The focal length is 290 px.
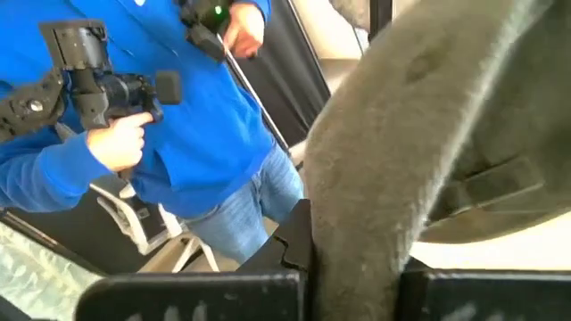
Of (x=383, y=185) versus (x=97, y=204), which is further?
(x=97, y=204)

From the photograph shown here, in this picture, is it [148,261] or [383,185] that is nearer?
[383,185]

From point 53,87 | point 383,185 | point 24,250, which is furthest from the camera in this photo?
point 24,250

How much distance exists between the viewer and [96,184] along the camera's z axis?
140.4 cm

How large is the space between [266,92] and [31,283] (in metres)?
1.94

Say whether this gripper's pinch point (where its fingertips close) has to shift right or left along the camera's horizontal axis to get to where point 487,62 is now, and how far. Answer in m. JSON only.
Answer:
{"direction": "right", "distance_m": 0.041}

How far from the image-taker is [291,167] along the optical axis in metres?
0.98

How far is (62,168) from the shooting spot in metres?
0.48

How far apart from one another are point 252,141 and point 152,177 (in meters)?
0.28

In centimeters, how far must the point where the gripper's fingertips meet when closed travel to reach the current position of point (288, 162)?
85.9

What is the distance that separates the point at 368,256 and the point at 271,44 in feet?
7.13

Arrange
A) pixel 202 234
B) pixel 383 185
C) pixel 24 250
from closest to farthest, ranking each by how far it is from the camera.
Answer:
pixel 383 185
pixel 202 234
pixel 24 250

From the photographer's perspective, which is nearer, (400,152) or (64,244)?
(400,152)

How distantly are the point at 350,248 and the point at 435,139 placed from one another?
36 mm

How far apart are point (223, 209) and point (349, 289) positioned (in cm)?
78.2

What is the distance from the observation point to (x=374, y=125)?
0.08 meters

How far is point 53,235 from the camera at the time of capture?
1.74 m

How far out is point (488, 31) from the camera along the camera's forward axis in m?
0.07

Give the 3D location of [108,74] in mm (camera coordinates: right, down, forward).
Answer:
(-287, -136, 449)

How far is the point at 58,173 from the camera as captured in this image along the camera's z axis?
1.583 feet

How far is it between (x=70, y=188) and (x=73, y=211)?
1.57 m

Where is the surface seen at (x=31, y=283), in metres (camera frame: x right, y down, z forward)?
(-1.582, 0.750, 1.741)

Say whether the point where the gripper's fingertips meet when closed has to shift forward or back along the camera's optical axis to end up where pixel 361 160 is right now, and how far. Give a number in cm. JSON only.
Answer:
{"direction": "back", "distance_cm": 3.0}

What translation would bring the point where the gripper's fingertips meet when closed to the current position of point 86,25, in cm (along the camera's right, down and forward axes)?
(-29.4, -20.6, 28.5)

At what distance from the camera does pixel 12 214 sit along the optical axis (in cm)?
162.1

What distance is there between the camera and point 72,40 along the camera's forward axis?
1.276 ft

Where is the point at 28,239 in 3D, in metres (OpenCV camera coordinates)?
(-1.538, 0.460, 1.674)
